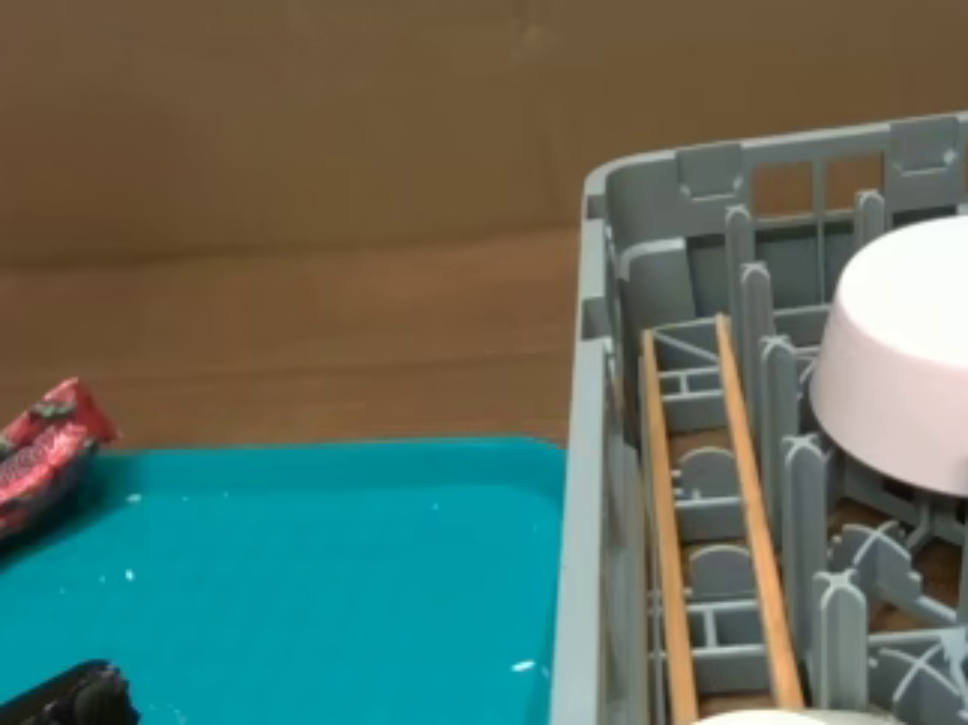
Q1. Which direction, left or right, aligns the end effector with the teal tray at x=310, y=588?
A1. Left.

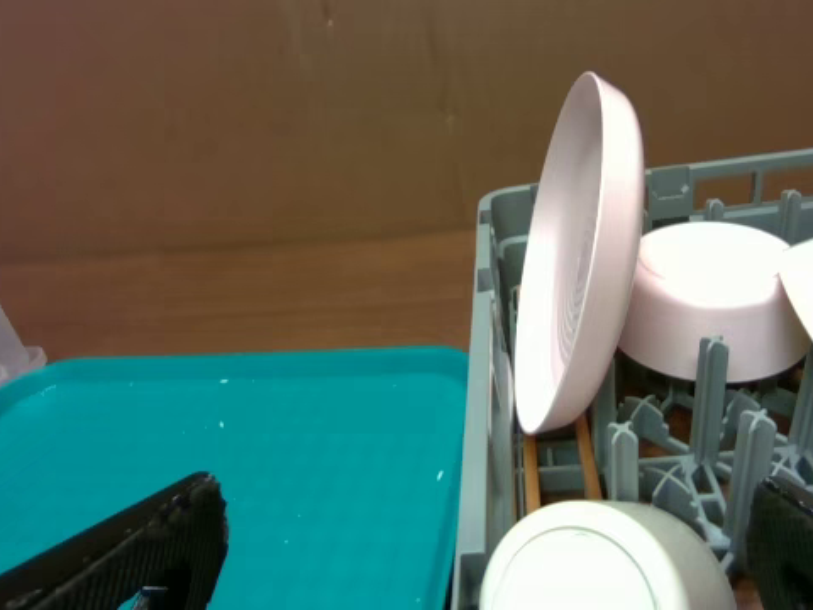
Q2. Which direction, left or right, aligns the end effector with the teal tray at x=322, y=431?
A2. Left.

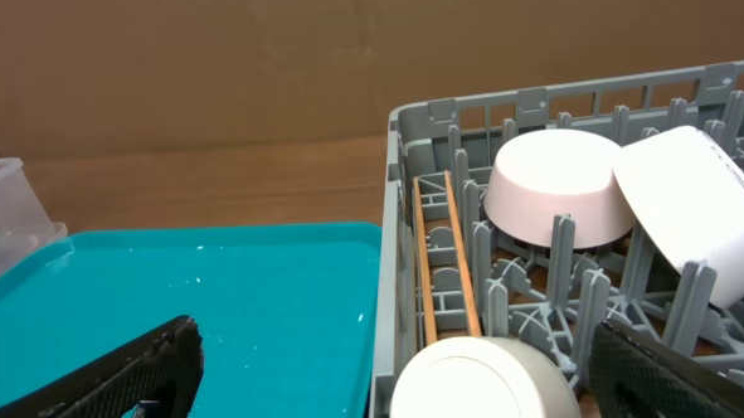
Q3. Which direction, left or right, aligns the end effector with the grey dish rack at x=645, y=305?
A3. Right.

